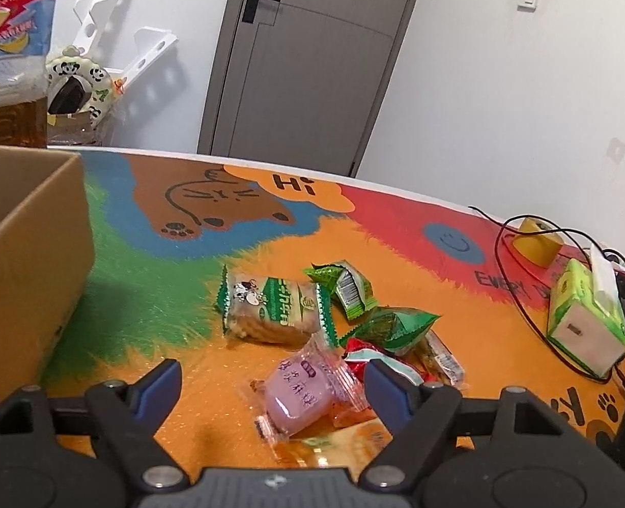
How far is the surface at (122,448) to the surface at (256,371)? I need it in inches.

roughly 7 in

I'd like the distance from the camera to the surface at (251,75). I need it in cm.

roughly 166 cm

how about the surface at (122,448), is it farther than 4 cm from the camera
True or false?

true

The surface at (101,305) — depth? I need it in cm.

roughly 22 cm

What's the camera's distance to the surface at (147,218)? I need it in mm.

roughly 322 mm

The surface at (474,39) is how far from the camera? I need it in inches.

roughly 47 in

